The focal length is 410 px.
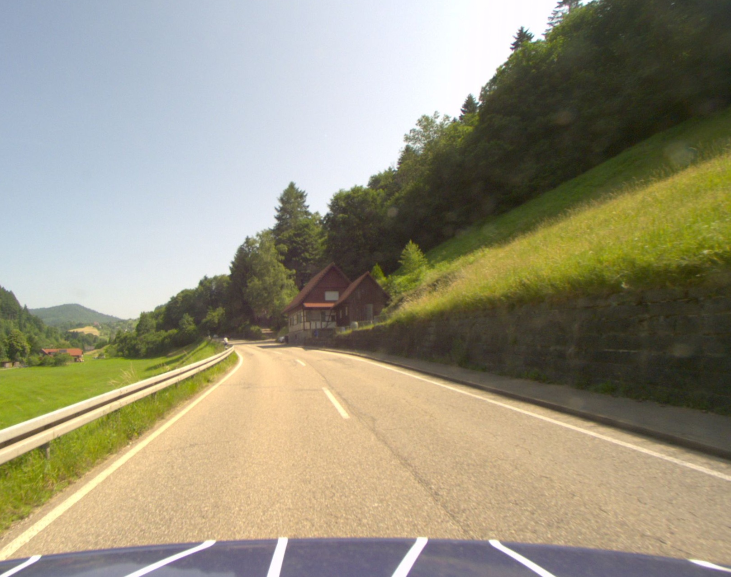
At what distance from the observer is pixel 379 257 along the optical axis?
2558 inches

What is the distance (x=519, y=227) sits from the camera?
39689mm

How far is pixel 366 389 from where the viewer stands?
1117 centimetres

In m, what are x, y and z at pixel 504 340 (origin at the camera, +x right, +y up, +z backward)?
(3.91, -1.61, -13.17)

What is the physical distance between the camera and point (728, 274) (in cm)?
744

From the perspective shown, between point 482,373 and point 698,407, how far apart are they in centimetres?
654

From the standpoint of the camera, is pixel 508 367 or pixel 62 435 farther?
pixel 508 367

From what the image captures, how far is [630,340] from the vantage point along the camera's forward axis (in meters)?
8.93

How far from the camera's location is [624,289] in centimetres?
919

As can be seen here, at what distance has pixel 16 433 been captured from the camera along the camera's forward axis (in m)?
31.6

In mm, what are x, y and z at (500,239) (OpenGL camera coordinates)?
(11240, 4101, -40073)

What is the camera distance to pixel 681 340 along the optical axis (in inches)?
311

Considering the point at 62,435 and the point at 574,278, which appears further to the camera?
the point at 574,278

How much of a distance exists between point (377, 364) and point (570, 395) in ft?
34.1

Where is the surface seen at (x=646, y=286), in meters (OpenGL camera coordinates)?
(5.03, -0.03, -8.88)

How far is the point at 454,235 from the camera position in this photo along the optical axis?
68.1 m

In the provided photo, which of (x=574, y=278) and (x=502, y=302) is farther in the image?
(x=502, y=302)

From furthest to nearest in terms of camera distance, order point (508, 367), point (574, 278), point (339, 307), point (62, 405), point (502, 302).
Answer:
point (62, 405), point (339, 307), point (502, 302), point (508, 367), point (574, 278)

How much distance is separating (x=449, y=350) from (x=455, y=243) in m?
43.8

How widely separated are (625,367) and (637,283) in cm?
161

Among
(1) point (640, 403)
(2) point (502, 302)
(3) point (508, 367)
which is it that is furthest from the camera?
(2) point (502, 302)

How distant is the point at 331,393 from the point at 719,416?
705 centimetres

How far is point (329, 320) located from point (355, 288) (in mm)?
9691
